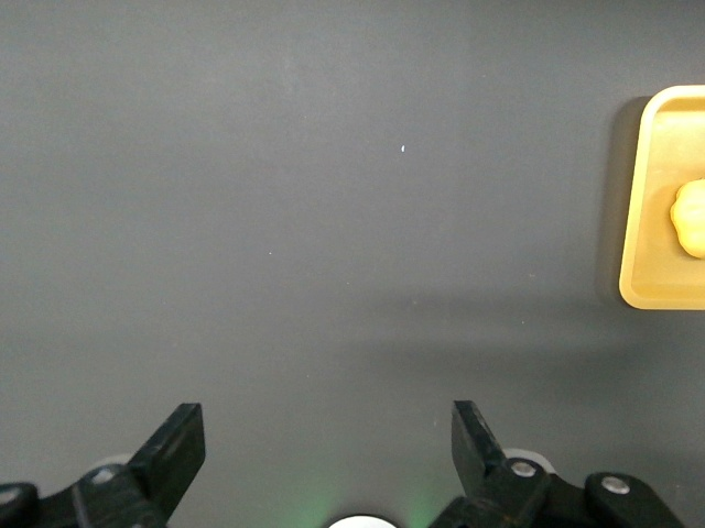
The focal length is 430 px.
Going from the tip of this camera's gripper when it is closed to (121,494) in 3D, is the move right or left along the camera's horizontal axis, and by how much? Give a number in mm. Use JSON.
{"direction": "left", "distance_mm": 43}

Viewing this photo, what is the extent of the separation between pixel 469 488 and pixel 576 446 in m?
0.594

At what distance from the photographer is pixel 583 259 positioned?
0.552 m

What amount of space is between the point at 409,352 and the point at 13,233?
57.0cm

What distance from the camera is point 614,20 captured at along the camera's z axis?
49.1 centimetres

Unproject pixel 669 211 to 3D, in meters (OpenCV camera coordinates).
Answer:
(0.392, -0.071, 0.529)

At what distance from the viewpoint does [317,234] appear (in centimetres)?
56.3

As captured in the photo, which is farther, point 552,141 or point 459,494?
point 459,494

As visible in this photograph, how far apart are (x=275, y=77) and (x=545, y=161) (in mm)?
350

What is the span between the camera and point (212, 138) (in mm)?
543

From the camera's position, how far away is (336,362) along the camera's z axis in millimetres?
601

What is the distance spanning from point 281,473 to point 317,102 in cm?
53.4

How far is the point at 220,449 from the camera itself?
2.101 ft

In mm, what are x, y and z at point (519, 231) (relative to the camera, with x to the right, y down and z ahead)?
(211, -48, 549)

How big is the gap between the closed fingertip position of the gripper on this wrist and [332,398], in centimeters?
46.6

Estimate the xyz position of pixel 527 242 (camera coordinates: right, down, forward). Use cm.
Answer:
(22.2, -3.4, 55.1)

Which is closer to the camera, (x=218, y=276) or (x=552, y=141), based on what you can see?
(x=552, y=141)

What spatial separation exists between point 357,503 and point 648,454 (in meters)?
0.428

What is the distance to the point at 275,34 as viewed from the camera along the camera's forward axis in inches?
20.20

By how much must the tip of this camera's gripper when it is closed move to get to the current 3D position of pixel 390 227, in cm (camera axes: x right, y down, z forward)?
(5.5, -11.6, 39.2)

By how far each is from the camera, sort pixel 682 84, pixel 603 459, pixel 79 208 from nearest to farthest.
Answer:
pixel 682 84 < pixel 79 208 < pixel 603 459

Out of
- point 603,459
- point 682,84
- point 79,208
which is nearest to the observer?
point 682,84

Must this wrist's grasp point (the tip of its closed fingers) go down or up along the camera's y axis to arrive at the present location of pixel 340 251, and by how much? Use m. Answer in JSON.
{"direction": "up", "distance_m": 0.085}

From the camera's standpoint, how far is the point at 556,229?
1.791 ft

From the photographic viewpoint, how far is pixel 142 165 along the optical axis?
0.555 metres

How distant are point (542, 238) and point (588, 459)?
0.335 metres
